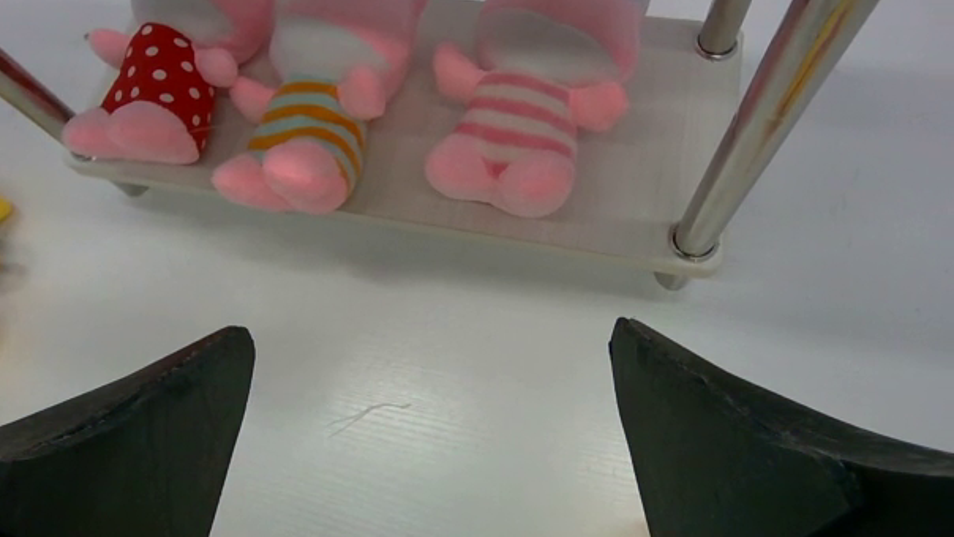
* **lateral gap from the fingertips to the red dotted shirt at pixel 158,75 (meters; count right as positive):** -0.190
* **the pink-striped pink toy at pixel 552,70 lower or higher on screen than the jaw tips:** higher
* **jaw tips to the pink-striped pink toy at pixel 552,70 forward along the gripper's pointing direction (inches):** 9.8
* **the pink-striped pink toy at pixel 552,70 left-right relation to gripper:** right
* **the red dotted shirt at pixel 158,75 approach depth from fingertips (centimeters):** 28.1
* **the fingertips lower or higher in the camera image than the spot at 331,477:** higher
